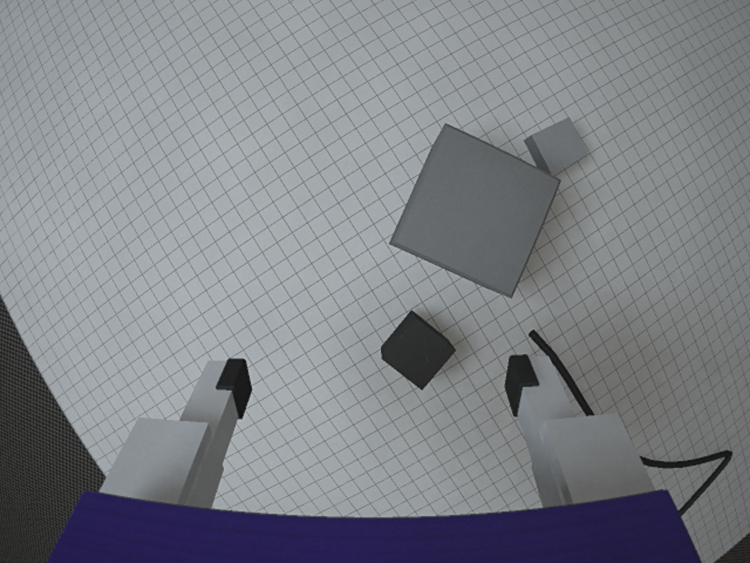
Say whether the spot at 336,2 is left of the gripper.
Yes.
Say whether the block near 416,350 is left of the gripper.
No.
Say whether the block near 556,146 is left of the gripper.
No.
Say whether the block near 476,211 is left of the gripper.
No.
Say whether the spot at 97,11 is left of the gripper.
Yes.
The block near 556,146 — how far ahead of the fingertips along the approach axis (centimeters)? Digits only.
13.3
